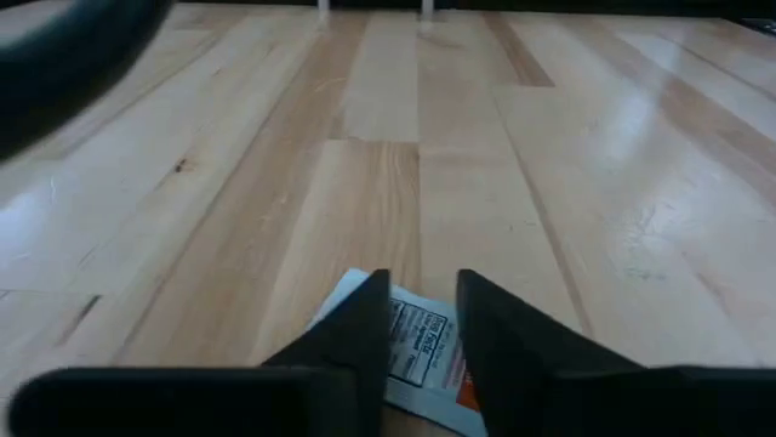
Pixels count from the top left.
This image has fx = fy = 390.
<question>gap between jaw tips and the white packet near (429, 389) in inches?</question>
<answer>About 1.0 in</answer>
